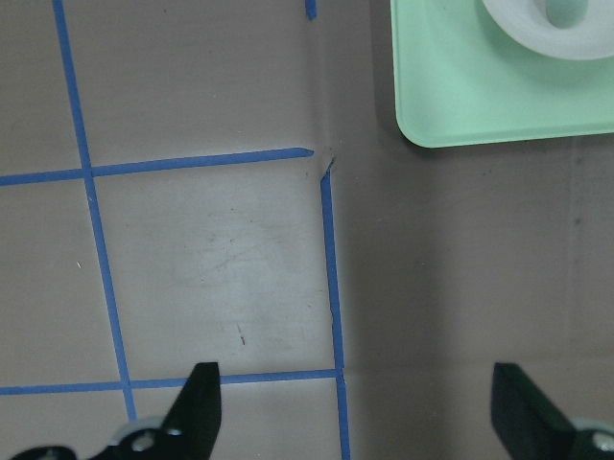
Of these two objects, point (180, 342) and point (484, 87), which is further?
point (180, 342)

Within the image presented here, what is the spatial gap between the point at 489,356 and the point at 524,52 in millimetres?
308

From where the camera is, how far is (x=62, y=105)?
447mm

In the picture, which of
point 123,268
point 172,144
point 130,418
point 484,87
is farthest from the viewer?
point 130,418

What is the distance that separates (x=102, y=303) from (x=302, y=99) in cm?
30.7

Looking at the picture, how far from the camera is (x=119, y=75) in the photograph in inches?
17.24

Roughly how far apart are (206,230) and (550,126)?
13.89 inches

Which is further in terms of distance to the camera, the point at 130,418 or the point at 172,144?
the point at 130,418

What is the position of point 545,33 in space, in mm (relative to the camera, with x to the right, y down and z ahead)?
(211, -181, 409)

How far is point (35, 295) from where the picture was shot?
1.611 ft

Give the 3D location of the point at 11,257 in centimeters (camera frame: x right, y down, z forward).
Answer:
(-32.8, 3.0, 48.3)

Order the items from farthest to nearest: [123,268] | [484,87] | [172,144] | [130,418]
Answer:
[130,418], [123,268], [172,144], [484,87]

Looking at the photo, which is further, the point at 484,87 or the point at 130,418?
the point at 130,418

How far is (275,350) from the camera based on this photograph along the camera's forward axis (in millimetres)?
490

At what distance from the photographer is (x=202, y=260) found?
47.2cm

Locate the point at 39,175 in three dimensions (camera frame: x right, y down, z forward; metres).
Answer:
(-0.285, -0.056, 0.462)

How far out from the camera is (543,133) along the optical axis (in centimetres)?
42.8

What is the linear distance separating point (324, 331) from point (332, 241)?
9.9 cm

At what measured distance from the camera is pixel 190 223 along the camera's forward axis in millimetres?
465

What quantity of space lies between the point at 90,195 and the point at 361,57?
0.306m

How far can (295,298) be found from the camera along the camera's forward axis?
0.477 meters

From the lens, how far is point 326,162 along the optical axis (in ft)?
1.463

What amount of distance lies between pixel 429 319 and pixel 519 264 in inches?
4.22
